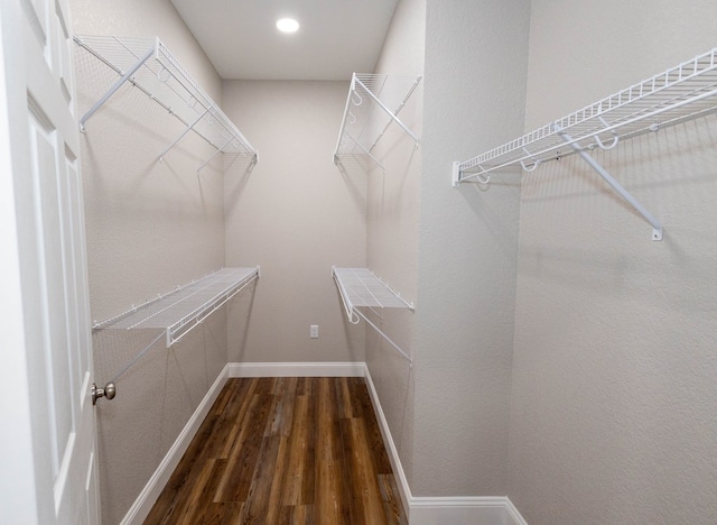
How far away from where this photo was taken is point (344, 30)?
2.31 meters

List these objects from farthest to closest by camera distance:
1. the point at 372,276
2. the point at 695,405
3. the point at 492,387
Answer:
the point at 372,276, the point at 492,387, the point at 695,405

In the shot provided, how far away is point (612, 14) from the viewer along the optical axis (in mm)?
1036

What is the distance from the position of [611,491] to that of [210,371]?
251 centimetres

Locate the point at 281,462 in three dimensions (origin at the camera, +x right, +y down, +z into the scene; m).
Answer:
(-0.44, 1.13, 2.12)

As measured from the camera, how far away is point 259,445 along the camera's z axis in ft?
7.47

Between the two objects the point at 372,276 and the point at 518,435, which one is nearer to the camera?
the point at 518,435

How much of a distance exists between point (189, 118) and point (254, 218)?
106cm

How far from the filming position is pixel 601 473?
1078 mm

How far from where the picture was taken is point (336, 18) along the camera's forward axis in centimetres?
217

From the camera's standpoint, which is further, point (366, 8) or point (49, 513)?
point (366, 8)

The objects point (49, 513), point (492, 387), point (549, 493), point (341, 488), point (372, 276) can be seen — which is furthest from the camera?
point (372, 276)

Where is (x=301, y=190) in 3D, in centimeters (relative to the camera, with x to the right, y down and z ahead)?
(-48, -62, 319)

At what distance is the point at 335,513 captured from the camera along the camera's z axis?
1753mm

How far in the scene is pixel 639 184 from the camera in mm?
951

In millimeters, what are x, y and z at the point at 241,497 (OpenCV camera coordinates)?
(-578, 1158, 1841)

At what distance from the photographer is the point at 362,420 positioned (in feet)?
8.57

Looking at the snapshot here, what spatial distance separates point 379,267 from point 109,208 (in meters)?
1.62

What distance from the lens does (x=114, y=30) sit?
1.46m

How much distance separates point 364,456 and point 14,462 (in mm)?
2039

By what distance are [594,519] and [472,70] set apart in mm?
1602

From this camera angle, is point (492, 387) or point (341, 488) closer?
point (492, 387)

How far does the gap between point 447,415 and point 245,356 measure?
2.17 metres
